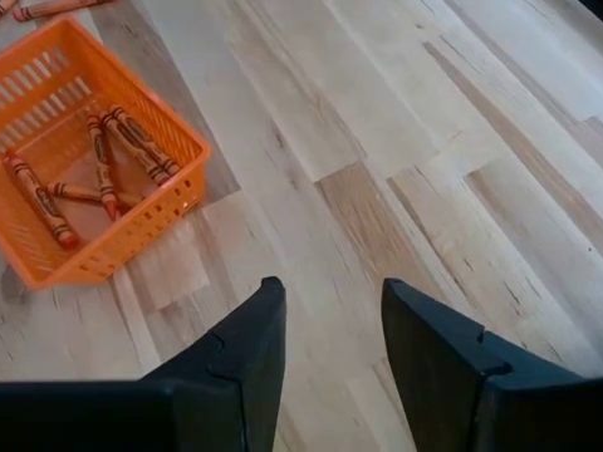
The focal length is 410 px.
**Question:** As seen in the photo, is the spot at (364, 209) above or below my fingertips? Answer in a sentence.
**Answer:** The spot at (364, 209) appears above the fingertips in the photo.

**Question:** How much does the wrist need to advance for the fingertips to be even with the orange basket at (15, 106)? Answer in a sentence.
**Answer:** The remaining forward travel before the fingers are even with the orange basket at (15, 106) is 184mm.

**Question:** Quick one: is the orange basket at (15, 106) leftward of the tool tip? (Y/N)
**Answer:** Y

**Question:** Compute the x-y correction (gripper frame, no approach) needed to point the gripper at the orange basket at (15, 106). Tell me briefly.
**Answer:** It's 202mm to the left and 36mm up.

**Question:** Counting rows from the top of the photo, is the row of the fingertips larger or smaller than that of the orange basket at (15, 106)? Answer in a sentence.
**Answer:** The row number is larger for the fingertips.

